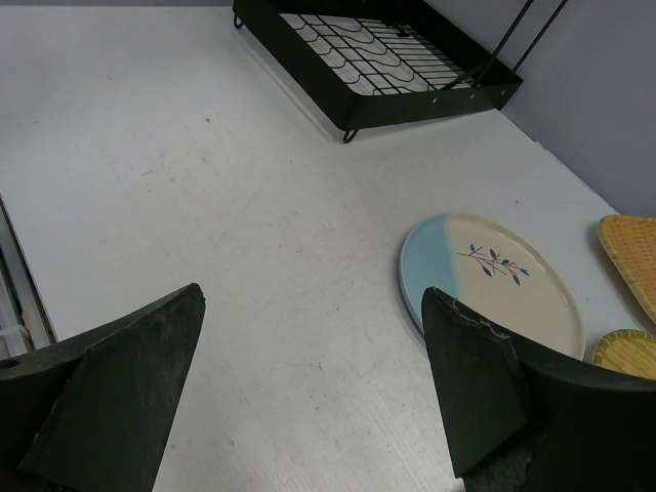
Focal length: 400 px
Query: How far does the camera sit from the spot at (534,106)?
Result: 26.8 inches.
Query: How far does the camera sit from the spot at (410,375)?
Result: 13.3 inches.
Query: How far does the camera sit from the spot at (469,222)?
Result: 18.5 inches.
Query: How far does the camera sit from the spot at (253,445)?
Result: 10.7 inches.
Query: How far does the camera sit from the spot at (454,308)?
Result: 4.6 inches.
Query: How far does the camera sit from the spot at (620,129)?
Result: 23.5 inches.
